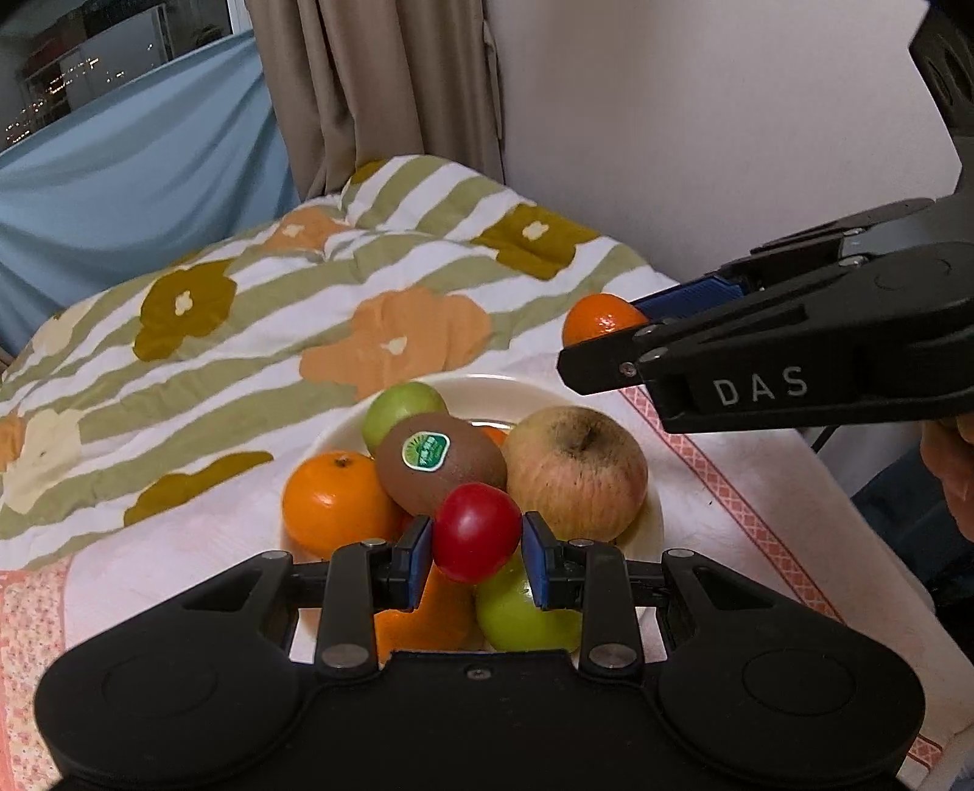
Prompt: Estimate how far from the lens the small red fruit is. (Unit: centimetres)
Response: 13.9 centimeters

Prompt: Measured side to side, is the small red fruit larger than 5.9 centimeters?
Response: no

